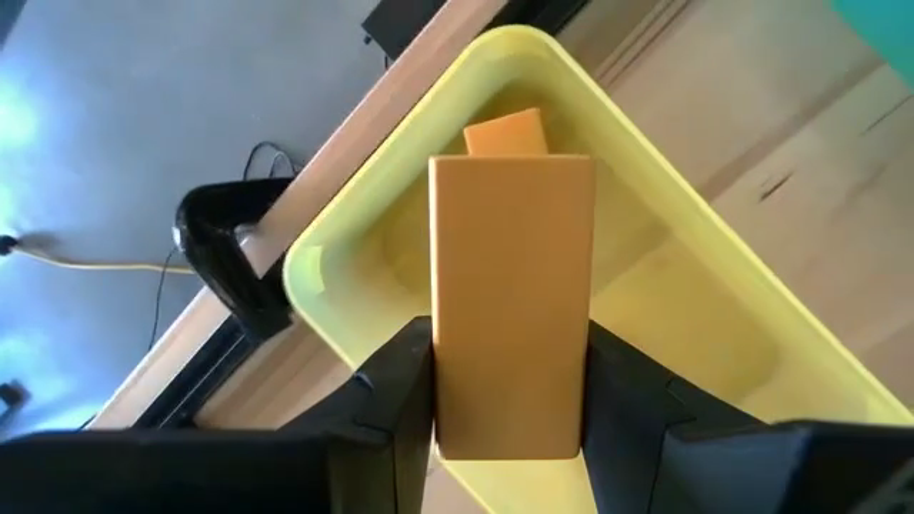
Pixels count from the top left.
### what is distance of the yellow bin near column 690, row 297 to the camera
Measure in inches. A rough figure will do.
8

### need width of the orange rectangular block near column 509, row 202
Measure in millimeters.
29

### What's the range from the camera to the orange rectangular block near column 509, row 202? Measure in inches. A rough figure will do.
3

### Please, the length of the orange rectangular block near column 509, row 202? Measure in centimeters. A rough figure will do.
6

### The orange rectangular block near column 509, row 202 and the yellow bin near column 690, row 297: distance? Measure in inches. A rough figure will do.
6

